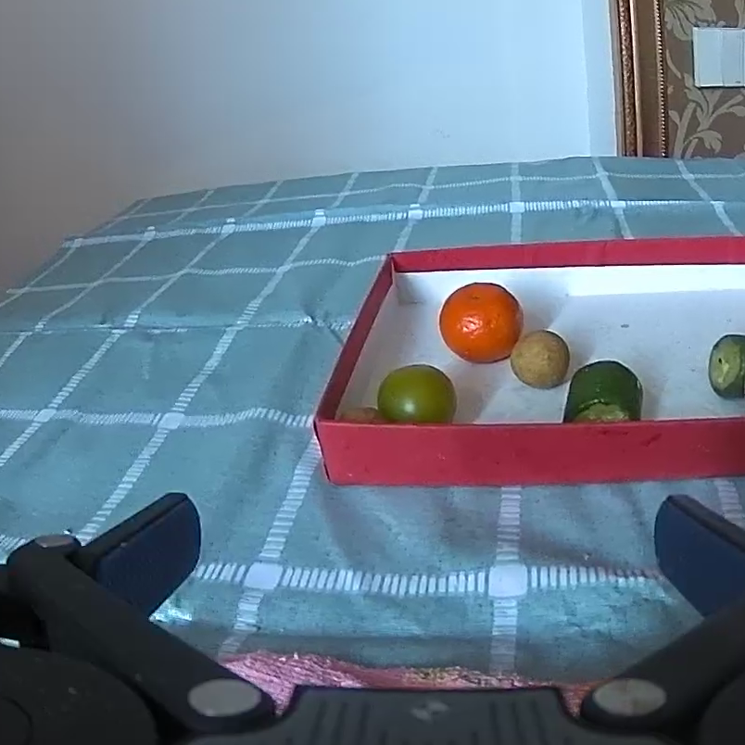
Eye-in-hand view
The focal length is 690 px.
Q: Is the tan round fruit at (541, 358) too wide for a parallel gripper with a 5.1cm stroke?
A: no
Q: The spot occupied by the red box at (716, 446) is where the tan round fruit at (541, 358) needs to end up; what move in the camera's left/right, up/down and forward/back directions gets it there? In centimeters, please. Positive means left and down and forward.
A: -6.0, 3.3, -7.0
